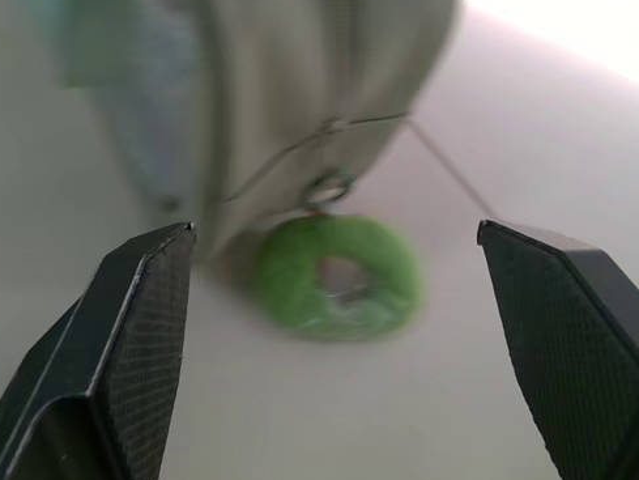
camera range to the spot at x=400, y=30 (centimetres):
15.0
camera range to the spot at x=160, y=403 (centimetres):
7.5
camera range to the spot at x=160, y=304 (centimetres):
7.7
camera range to the spot at x=465, y=202 (centimetres):
27.9
